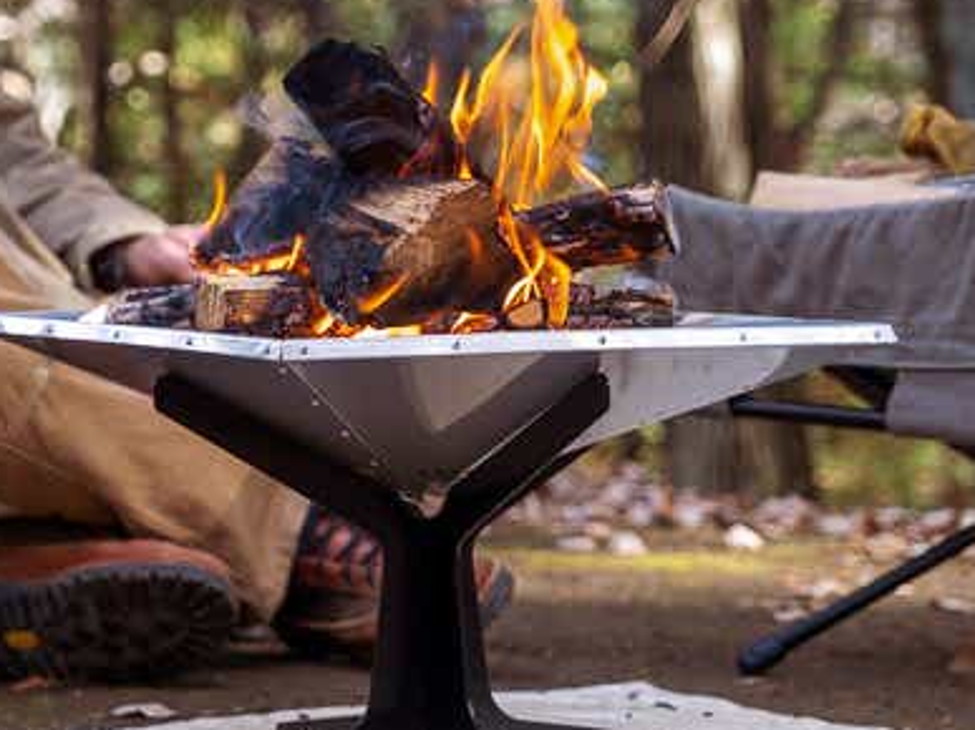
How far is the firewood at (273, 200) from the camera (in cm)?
255.3
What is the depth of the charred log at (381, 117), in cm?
243.0
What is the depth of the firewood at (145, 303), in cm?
255.7
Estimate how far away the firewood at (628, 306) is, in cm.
241.0
